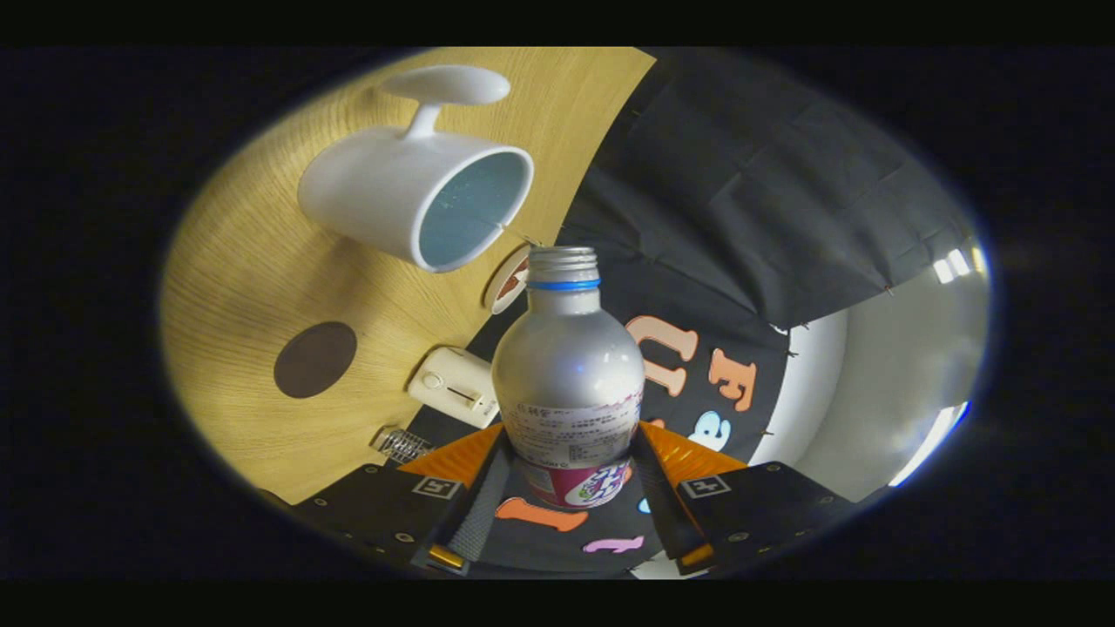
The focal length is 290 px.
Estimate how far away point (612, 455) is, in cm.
11.1
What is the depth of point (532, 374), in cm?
9.7
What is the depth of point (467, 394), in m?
0.416
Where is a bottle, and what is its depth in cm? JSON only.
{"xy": [567, 362], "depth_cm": 9.5}
